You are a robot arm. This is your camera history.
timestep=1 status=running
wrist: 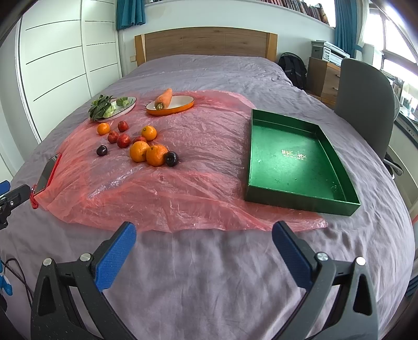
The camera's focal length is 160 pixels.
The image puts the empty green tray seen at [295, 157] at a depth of 31.1 cm.
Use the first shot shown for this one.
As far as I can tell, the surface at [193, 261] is 17.3 cm from the camera.
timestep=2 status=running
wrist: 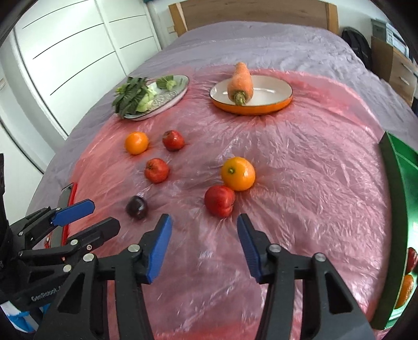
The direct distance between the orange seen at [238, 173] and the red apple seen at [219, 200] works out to 3.3 cm.
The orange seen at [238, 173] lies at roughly 15.9 cm from the camera.
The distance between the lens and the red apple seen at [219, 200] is 15.4 cm.
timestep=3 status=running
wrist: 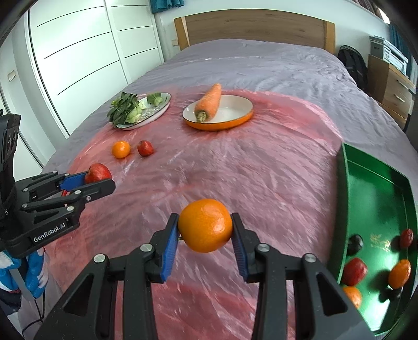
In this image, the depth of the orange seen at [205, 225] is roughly 9.8 cm.
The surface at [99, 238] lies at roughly 18.7 cm from the camera.
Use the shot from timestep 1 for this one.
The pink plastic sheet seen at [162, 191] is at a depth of 23.8 cm.
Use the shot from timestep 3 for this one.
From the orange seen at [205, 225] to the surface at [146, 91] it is 66.6 cm.
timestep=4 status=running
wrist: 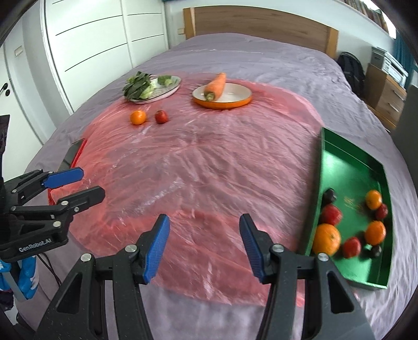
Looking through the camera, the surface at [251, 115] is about 33.6 cm away.
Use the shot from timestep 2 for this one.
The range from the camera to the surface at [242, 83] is 24.3 cm.
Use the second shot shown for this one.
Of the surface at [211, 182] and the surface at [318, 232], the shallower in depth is the surface at [318, 232].
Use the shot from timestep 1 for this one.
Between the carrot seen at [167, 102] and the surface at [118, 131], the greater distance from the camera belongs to the carrot seen at [167, 102].
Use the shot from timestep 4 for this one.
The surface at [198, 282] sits 15.4 cm from the camera.
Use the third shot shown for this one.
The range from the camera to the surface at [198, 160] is 25.3 cm.
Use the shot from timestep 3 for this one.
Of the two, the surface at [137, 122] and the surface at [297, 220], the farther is the surface at [137, 122].
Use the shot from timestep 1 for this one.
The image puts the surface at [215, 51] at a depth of 130.5 cm.
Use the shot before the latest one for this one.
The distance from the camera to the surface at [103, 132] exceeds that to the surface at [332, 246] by 27.5 cm.
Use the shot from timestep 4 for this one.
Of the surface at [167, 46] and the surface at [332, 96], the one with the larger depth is the surface at [167, 46].
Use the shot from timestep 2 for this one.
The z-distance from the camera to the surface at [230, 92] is 25.5 cm.
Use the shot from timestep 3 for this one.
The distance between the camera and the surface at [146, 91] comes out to 58.2 cm.
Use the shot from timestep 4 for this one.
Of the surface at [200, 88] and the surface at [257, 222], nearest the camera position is the surface at [257, 222].
